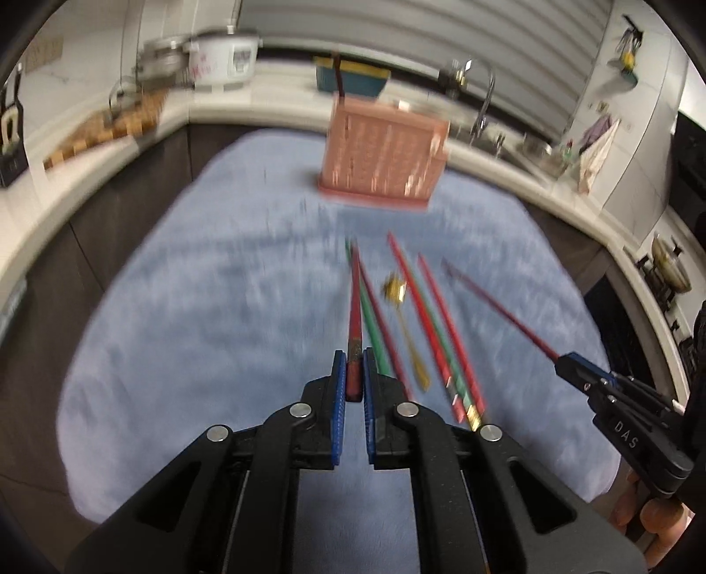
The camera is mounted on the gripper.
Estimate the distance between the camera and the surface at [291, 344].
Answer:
It's about 22.2 centimetres away.
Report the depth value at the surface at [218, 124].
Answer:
54.7 centimetres.
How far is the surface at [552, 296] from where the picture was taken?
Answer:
It's about 35.5 centimetres away.
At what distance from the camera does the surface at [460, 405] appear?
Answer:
21.6 centimetres.
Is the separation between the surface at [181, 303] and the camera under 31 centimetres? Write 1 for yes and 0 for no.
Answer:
1
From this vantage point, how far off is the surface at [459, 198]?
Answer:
Maybe 49.9 centimetres.
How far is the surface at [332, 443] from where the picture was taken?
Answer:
Estimated at 6.9 centimetres.
